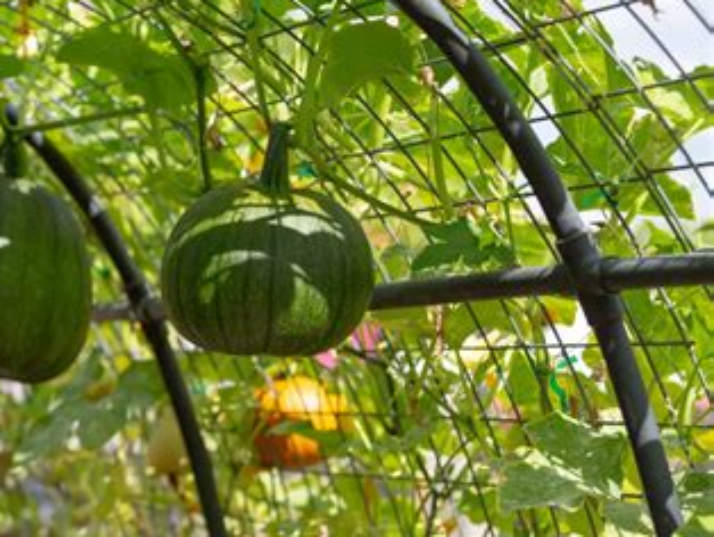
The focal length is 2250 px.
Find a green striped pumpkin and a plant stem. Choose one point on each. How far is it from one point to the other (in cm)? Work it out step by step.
Green striped pumpkin: pixel (267, 267), depth ≈ 212.3 cm
Plant stem: pixel (248, 17), depth ≈ 229.7 cm
Offset across the image ≈ 25.1 cm
Depth offset = 229.7 - 212.3 = 17.4 cm
Distance = √(offset across the image² + depth offset²) = √(25.1² + 17.4²) = 30.5 cm
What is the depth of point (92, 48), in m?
2.495
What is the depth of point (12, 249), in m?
2.346
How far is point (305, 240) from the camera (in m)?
2.149
